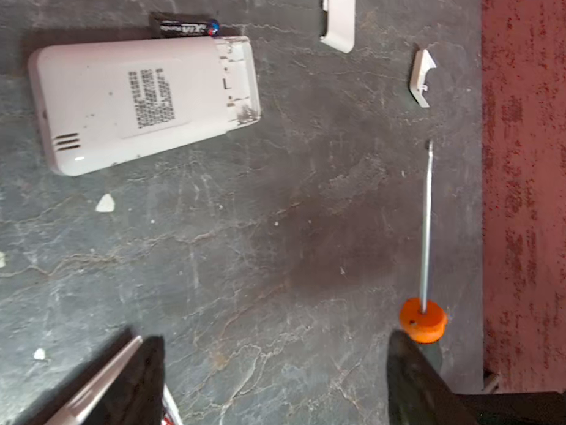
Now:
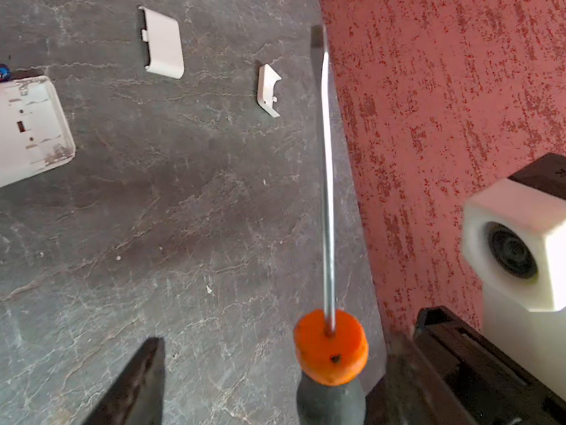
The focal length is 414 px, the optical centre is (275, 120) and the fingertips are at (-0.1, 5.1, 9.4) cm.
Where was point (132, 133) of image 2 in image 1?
[301, 103]
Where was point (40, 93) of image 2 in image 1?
[239, 52]
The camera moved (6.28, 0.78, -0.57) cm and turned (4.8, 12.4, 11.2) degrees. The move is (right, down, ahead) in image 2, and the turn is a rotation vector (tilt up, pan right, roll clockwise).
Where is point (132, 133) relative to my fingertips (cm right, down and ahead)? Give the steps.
In image 1: (301, 103)
Lens distortion: small
Without the rotation = (301, 103) rotated by (-4.8, -12.4, -11.2) degrees = (211, 142)
Parallax in x = 211 − 132 = 79 px
Pixels from centre = 211 − 275 = -64 px
Depth = (focal length × move right − pixels from centre × move ahead) ÷ parallax = (414 × 6.28 − (-64) × (-0.57)) ÷ 79 = (2599.92 − 36.48) ÷ 79 = 2563.44 ÷ 79 = 32.4 cm
Right of the camera = (x − centre x) × depth ÷ focal length = (132 − 275) × 32.4 ÷ 414 = -11.2 cm
Down from the camera = (y − centre y) × depth ÷ focal length = (133 − 120) × 32.4 ÷ 414 = 1.0 cm
From the fingertips = (right, down, depth) − fingertips = (-11.2, 1.0, 32.4) − (-0.1, 5.1, 9.4) = (-11.1, -4.1, 23.0) cm
Between the fingers? no
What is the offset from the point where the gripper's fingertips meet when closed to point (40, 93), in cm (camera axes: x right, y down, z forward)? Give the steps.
In image 1: (239, 52)
Lens distortion: small
Without the rotation = (239, 52) rotated by (-4.8, -12.4, -11.2) degrees = (137, 102)
Parallax in x = 137 − 40 = 97 px
Pixels from centre = 137 − 275 = -138 px
Depth = (focal length × move right − pixels from centre × move ahead) ÷ parallax = (414 × 6.28 − (-138) × (-0.57)) ÷ 97 = (2599.92 − 78.66) ÷ 97 = 2521.26 ÷ 97 = 26.0 cm
Right of the camera = (x − centre x) × depth ÷ focal length = (40 − 275) × 26.0 ÷ 414 = -14.8 cm
Down from the camera = (y − centre y) × depth ÷ focal length = (93 − 120) × 26.0 ÷ 414 = -1.7 cm
From the fingertips = (right, down, depth) − fingertips = (-14.8, -1.7, 26.0) − (-0.1, 5.1, 9.4) = (-14.7, -6.8, 16.6) cm
Between the fingers? no
